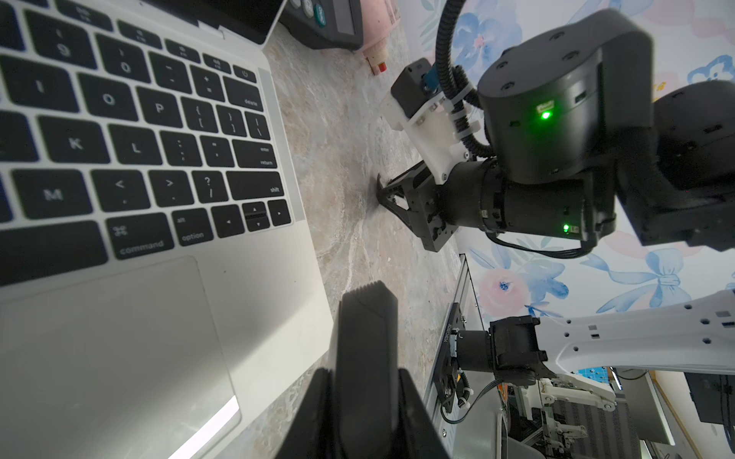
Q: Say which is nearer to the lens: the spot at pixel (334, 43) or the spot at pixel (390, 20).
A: The spot at pixel (334, 43)
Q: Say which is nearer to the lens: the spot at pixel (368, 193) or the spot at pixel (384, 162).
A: The spot at pixel (368, 193)
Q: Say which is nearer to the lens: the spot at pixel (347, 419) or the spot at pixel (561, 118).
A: The spot at pixel (347, 419)
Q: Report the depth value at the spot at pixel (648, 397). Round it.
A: 0.73 meters
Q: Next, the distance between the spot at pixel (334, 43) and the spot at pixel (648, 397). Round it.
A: 1.15 meters
